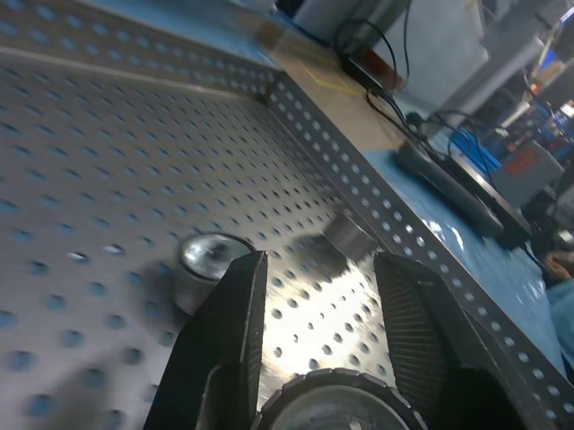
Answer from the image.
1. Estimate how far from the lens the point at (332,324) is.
20.9 cm
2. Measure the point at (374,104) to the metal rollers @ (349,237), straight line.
60.8 cm
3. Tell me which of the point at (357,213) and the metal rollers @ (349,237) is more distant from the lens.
the point at (357,213)
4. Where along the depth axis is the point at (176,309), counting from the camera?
15.2 cm
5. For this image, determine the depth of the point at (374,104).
78.2 cm
